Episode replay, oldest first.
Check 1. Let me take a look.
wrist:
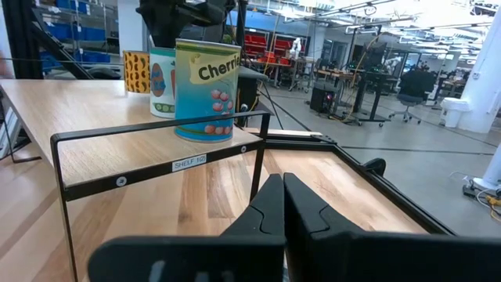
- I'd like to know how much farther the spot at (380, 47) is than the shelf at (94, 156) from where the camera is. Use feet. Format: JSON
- {"result_ft": 15}
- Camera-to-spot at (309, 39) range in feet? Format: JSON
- {"result_ft": 17}
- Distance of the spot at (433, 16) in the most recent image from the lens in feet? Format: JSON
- {"result_ft": 15}
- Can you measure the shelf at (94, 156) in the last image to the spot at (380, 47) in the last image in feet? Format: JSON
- {"result_ft": 18}
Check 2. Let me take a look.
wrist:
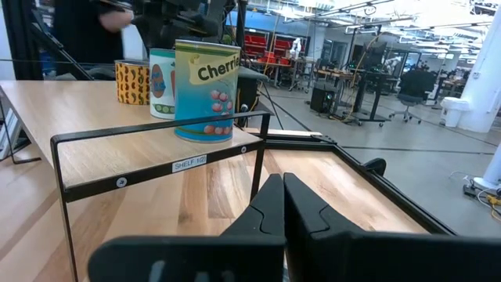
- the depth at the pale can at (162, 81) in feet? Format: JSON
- {"result_ft": 1}
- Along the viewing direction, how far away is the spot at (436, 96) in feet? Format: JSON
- {"result_ft": 17}
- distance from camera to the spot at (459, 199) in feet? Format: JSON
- {"result_ft": 8}
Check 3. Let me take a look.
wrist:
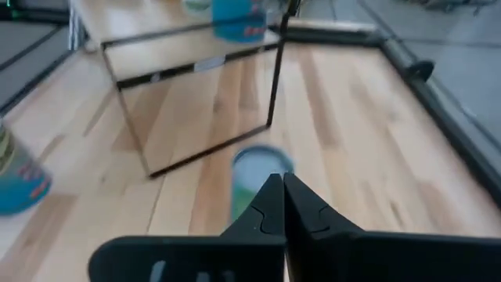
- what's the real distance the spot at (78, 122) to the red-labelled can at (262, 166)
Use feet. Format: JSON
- {"result_ft": 1}
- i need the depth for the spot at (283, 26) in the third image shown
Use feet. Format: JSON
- {"result_ft": 1}
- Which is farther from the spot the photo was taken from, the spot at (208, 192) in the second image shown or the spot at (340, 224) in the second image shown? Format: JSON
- {"result": "spot at (208, 192) in the second image shown"}
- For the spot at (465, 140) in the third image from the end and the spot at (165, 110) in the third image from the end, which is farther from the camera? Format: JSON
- {"result": "spot at (465, 140) in the third image from the end"}
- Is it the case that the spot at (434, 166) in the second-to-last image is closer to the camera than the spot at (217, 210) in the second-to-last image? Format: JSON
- {"result": false}
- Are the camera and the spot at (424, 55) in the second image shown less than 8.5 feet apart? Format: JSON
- {"result": false}
